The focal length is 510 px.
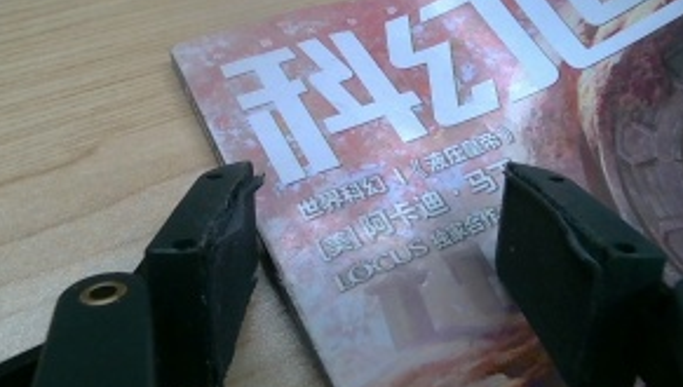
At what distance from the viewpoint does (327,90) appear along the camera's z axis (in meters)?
0.129

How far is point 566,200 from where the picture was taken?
78 mm

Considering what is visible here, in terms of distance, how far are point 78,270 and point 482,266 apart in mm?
80

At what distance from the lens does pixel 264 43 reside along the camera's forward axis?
0.136 m

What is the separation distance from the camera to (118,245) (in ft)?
0.346

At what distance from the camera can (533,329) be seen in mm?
82

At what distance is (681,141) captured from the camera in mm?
128

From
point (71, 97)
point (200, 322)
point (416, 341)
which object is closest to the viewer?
point (200, 322)

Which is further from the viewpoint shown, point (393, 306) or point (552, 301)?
point (393, 306)

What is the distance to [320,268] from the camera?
4.08 inches

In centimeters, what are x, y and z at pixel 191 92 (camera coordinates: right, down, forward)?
(-3.8, -2.5, 12.6)

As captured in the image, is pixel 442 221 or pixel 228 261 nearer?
pixel 228 261

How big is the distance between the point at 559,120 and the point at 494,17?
38mm

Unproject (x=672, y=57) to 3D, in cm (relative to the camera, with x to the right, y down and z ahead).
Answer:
(8.8, -3.6, 13.5)

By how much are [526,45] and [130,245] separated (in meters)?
0.116

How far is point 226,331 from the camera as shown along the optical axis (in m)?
0.076
